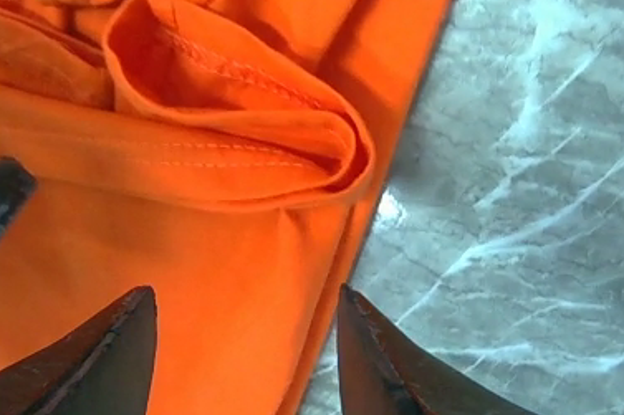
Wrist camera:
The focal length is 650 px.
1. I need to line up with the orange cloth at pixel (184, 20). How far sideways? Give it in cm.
Looks like 1.8 centimetres left.
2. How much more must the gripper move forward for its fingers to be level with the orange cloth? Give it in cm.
Close to 7.5 centimetres.
